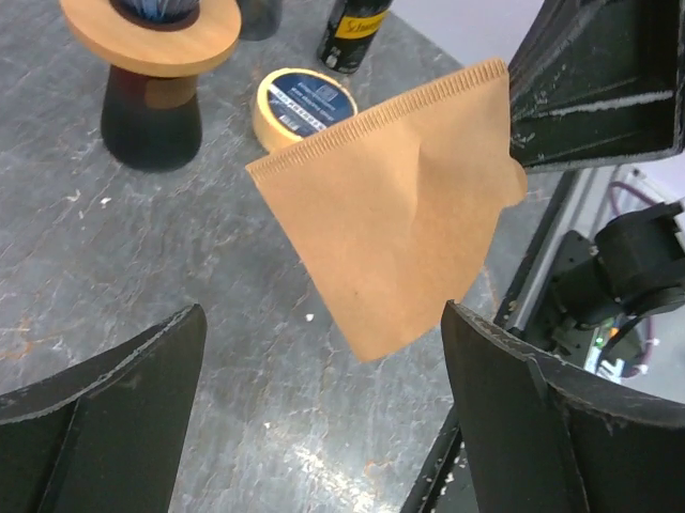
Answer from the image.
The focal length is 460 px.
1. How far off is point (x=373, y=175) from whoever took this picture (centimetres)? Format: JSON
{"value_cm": 20.0}
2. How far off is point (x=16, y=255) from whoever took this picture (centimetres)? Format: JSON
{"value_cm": 34.6}
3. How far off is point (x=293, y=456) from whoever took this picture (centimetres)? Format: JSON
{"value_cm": 35.2}
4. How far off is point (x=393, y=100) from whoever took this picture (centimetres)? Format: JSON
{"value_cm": 18.7}
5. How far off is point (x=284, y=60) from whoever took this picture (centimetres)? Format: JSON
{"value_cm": 54.7}
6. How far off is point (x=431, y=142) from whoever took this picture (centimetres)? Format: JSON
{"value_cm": 19.0}
